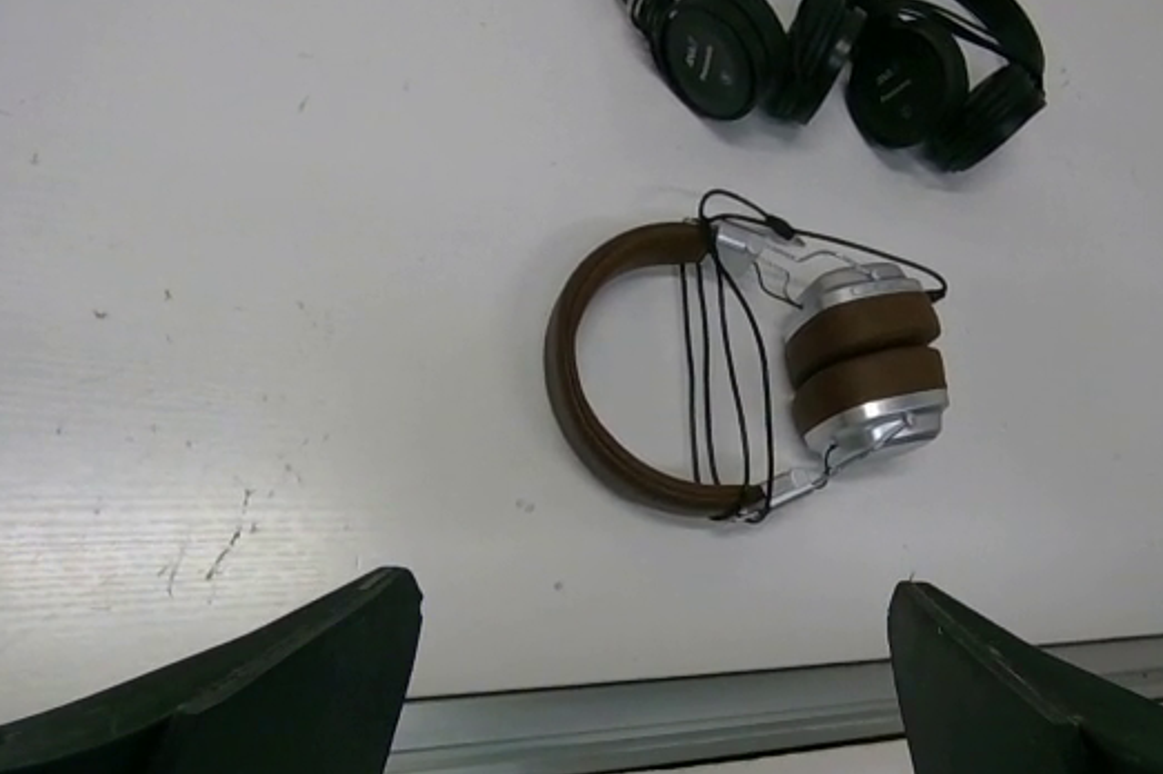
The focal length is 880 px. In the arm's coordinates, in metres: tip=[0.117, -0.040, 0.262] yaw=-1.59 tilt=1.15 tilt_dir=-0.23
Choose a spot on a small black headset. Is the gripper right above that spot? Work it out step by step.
Small black headset: pixel (726, 56)
Spot straight below the gripper: (422, 648)
Gap right in the image ≈ 0.120 m
Gap up in the image ≈ 0.299 m
Image right, in the arm's axes = (cos(yaw), sin(yaw)) = (cos(-1.59), sin(-1.59)) = (-0.019, -1.000)
Image up, in the arm's axes = (-sin(yaw), cos(yaw)) = (1.000, -0.019)
Move = gap right · image right + gap up · image up = 0.120 · (-0.019, -1.000) + 0.299 · (1.000, -0.019) = (0.297, -0.126) m
Goal = tip + move = (0.117, -0.040) + (0.297, -0.126) = (0.414, -0.166) m
Length of the move = √(0.297² + (-0.126)²) = 0.323 m
Lined up (within 0.02 m)? 0.323 ≥ 0.02, so no
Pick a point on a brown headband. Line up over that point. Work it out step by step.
Brown headband: pixel (672, 241)
Spot straight below the gripper: (422, 648)
Gap right in the image ≈ 0.101 m
Gap up in the image ≈ 0.200 m
Image right, in the arm's axes = (cos(yaw), sin(yaw)) = (cos(-1.59), sin(-1.59)) = (-0.019, -1.000)
Image up, in the arm's axes = (-sin(yaw), cos(yaw)) = (1.000, -0.019)
Move = gap right · image right + gap up · image up = 0.101 · (-0.019, -1.000) + 0.200 · (1.000, -0.019) = (0.198, -0.105) m
Goal = tip + move = (0.117, -0.040) + (0.198, -0.105) = (0.315, -0.145) m
Length of the move = √(0.198² + (-0.105)²) = 0.224 m
Lined up before moving (within 0.02 m)? 0.224 ≥ 0.02, so no
